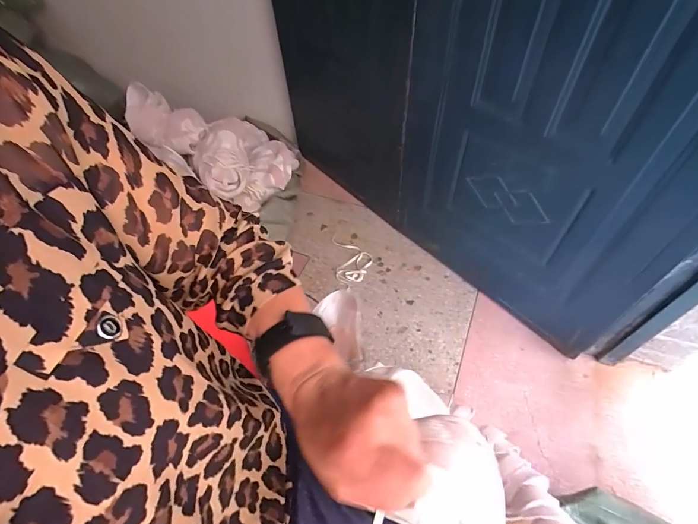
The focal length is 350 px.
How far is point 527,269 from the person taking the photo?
88.8 cm

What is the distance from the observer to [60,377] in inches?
6.03

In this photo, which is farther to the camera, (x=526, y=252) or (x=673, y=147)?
(x=526, y=252)

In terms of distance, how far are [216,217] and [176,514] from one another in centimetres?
21.0

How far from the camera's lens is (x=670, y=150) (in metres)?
0.522

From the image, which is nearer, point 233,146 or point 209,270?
point 209,270

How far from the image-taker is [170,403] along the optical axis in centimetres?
20.2

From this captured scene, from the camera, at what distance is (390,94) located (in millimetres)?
1008

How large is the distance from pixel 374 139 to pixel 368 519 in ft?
3.797

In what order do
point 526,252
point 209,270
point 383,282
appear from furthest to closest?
point 383,282 > point 526,252 > point 209,270

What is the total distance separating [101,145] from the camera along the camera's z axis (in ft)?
0.664

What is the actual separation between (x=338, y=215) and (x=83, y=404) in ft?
3.729

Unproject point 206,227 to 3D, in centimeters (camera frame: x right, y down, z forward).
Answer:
(-11.9, -2.9, 28.9)

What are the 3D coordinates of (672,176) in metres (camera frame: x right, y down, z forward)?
(0.502, -0.132, 0.536)

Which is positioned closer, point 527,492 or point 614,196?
point 527,492

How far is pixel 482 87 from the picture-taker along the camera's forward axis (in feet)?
3.020

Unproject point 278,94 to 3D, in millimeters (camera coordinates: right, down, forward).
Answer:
(-291, -685, 1414)

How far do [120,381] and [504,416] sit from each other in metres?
0.891

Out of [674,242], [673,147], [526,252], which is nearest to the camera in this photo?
[673,147]

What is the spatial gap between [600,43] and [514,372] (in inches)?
29.15

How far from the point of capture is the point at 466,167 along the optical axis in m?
0.844

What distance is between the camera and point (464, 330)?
98.0 cm

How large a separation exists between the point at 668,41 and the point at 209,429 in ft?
2.376
